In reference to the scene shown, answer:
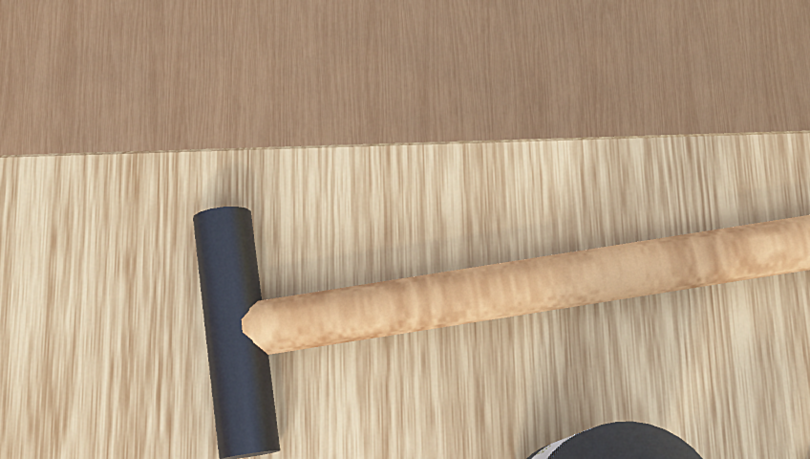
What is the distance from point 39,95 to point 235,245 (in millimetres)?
1070

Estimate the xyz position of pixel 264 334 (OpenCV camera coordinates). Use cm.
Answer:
(-6.2, 4.6, 46.6)

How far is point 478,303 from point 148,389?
0.156m

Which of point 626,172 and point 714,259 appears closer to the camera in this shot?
point 714,259

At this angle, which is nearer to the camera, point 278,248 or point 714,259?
point 714,259

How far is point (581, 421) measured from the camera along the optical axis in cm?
47.8

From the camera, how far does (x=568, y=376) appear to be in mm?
483

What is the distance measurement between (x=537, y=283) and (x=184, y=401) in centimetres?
16.9

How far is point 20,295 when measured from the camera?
49.8cm

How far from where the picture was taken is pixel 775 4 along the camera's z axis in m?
1.449

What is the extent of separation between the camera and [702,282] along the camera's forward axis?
474mm

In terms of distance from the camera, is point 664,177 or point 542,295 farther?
point 664,177

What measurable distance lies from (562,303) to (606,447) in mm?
154

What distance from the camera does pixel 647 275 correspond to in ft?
1.538

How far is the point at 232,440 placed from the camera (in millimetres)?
454

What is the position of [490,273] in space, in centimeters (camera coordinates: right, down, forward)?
(3.8, 2.0, 47.1)

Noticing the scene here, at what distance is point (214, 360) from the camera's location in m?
0.465

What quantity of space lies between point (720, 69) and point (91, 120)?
85.2cm

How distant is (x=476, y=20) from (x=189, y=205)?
1.006m

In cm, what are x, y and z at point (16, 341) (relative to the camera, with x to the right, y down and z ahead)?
(-18.0, 5.2, 49.2)

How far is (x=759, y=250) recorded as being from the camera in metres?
0.469
